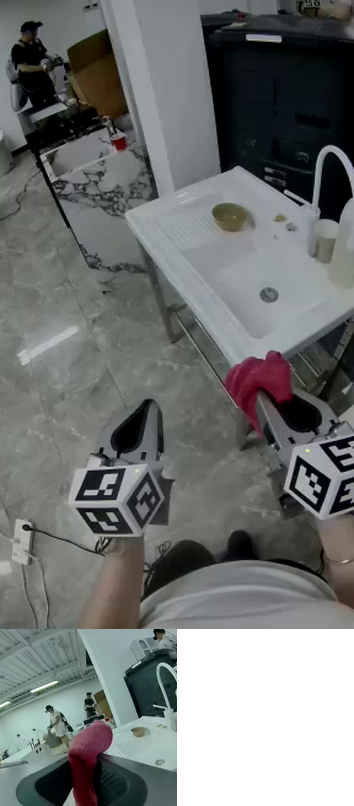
Operator: Which has the larger distance to the camera, the spot at pixel <9, 663> or the pink cloth at <88, 760>? Answer in a sentence.
Robot: The farther one is the spot at pixel <9, 663>.
Operator: In terms of depth, which comes first from the camera: the spot at pixel <80, 781> or the spot at pixel <76, 686>? Answer in a sentence.
Robot: The spot at pixel <80, 781> is closer.
Operator: the depth at the spot at pixel <45, 722>? (in metres) Answer in a sentence.
Robot: It's 4.61 metres away.
Operator: Tell me how far into the scene the spot at pixel <72, 672> sits, measured from the camera. (in metres) Tell me briefly.
Robot: Maybe 3.94 metres.
Operator: Does the camera see the spot at pixel <52, 696> from a shorter distance than the spot at pixel <100, 786>? Answer yes or no.
Robot: No.
